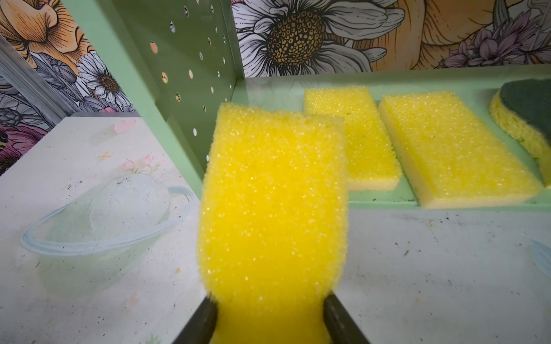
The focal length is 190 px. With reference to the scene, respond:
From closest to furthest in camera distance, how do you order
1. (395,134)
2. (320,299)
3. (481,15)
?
1. (320,299)
2. (395,134)
3. (481,15)

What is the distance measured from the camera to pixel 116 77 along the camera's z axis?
0.282ft

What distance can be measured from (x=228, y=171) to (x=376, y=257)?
24.8 centimetres

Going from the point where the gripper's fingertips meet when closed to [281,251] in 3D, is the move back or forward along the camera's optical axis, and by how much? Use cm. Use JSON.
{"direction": "back", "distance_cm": 1.7}

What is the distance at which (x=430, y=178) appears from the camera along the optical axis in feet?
0.468

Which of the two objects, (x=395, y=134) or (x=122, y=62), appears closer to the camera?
(x=122, y=62)

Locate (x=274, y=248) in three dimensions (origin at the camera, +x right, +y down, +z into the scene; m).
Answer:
(0.002, 0.025, 0.078)

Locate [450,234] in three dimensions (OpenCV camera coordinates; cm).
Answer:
(24.4, 6.6, 26.1)

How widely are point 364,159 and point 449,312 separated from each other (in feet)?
0.676

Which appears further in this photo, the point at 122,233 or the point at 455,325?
the point at 122,233

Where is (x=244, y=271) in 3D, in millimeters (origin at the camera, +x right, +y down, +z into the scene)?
(-10, 33, 76)

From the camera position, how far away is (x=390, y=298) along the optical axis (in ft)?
0.743

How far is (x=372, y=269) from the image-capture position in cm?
24.5

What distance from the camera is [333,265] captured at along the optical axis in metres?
0.079

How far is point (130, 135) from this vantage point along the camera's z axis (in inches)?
17.16

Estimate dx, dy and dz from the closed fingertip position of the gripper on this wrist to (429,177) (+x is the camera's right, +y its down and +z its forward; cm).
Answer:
(11.9, -5.3, 4.8)

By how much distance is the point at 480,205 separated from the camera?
144mm

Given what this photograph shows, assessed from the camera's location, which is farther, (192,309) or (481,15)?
(481,15)

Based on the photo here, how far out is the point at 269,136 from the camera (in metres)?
0.092

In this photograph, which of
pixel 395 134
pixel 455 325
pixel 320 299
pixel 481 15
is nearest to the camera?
pixel 320 299

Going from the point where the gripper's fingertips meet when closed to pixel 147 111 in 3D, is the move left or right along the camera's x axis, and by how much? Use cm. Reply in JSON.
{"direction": "left", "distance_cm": 6.2}

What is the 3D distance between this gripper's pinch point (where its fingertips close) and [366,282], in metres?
0.197

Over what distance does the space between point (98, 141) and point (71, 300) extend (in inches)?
12.47

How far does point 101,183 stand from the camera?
1.193 feet

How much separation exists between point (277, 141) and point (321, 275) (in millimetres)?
58

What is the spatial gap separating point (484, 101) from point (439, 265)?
18.6cm

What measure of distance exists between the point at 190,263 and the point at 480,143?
12.95 inches
